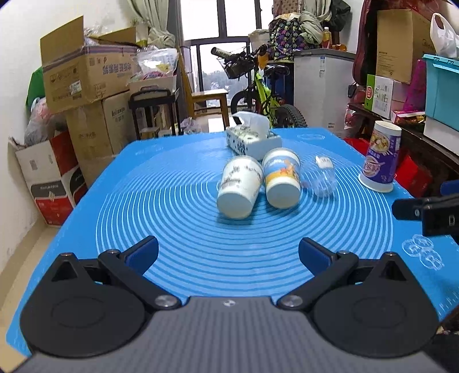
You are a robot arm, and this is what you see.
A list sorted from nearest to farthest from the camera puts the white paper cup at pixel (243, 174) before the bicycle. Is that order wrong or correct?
correct
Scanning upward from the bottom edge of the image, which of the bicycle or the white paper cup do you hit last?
the bicycle
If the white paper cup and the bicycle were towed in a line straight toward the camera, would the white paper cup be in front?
yes
